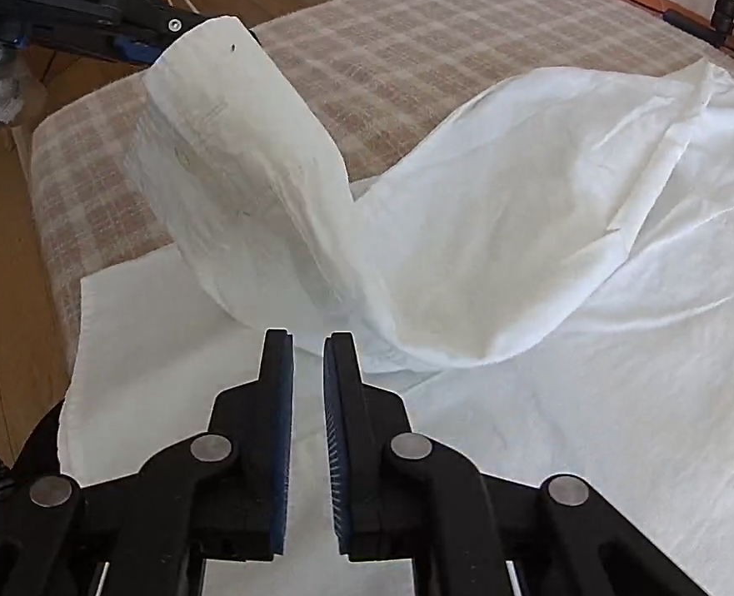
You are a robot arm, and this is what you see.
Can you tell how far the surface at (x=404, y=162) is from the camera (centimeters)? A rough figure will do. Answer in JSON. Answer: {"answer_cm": 25}
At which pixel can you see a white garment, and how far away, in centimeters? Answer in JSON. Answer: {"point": [631, 275], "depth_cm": 21}
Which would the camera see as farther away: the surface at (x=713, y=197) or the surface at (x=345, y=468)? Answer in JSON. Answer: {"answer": "surface at (x=713, y=197)"}
